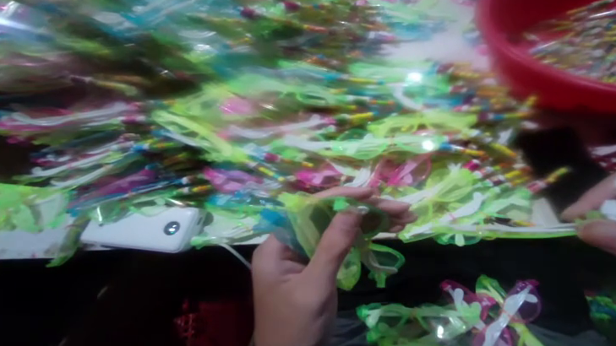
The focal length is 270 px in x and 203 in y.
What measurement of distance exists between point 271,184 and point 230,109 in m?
0.125

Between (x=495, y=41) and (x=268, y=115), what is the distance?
301 millimetres

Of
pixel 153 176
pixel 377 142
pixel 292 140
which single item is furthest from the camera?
pixel 153 176

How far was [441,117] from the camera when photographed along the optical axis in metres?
0.284

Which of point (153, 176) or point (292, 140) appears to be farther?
point (153, 176)

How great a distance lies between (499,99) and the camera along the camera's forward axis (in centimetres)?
27.2

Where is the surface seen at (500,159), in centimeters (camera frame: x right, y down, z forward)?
(24.2, -2.0, 30.0)

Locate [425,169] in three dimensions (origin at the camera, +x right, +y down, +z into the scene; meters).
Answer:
(0.141, -0.004, 0.307)

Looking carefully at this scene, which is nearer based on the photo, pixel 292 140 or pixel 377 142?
pixel 377 142

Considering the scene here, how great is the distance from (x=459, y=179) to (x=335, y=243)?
208 millimetres

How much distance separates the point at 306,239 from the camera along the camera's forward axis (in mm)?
179

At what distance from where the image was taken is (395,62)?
0.413 m

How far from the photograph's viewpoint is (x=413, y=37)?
434mm

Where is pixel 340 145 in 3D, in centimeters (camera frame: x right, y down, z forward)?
(3.7, -4.2, 30.3)

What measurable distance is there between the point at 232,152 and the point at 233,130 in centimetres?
3.3

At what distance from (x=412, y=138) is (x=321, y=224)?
0.584 feet

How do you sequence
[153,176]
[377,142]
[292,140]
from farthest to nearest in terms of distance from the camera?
[153,176], [292,140], [377,142]

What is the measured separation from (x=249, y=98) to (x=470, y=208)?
0.304m

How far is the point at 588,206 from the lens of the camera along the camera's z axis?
0.107 metres

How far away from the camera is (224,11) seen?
10.54 inches

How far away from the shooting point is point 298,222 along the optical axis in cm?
17.2

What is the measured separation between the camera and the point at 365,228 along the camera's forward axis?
199 millimetres
